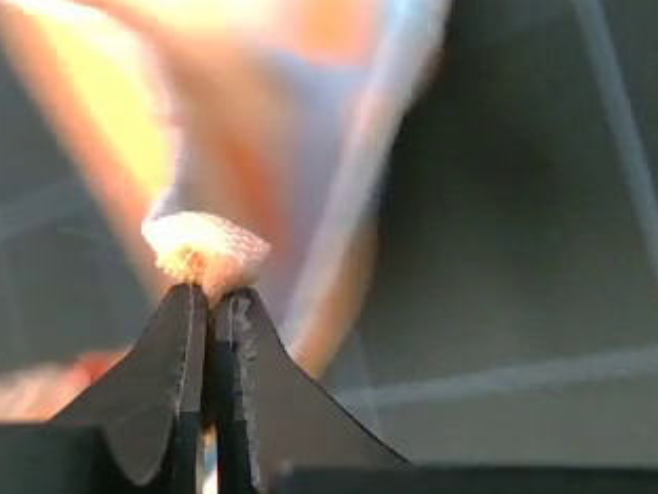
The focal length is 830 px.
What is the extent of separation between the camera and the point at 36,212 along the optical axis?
1.328 feet

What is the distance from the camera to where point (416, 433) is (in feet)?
0.969

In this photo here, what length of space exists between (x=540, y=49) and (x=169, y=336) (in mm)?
178

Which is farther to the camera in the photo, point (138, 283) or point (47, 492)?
point (138, 283)

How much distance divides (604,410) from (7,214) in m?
0.305

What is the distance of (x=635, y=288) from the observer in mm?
250

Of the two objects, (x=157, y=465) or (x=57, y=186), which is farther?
(x=57, y=186)

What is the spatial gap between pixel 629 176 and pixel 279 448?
192mm

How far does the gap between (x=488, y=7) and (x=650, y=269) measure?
0.304ft

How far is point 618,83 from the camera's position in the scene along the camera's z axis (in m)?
0.246

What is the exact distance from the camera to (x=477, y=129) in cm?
27.1

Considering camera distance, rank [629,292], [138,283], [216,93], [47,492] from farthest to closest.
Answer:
1. [138,283]
2. [216,93]
3. [629,292]
4. [47,492]

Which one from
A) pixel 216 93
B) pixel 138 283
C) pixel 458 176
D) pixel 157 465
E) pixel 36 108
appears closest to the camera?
pixel 157 465

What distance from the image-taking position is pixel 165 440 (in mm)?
83

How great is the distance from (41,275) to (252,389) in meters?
0.342

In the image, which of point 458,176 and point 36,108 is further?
point 36,108

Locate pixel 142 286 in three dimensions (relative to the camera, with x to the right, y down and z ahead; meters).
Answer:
(-0.084, 0.018, 0.366)

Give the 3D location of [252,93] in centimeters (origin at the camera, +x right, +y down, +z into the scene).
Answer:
(-2.8, -5.5, 29.3)

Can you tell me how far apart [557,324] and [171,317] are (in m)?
0.165

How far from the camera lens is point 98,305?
15.15 inches

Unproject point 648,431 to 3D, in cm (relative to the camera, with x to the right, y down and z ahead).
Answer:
(9.1, 5.3, 25.2)

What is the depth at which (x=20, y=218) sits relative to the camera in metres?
0.413

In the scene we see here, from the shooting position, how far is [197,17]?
30.0cm
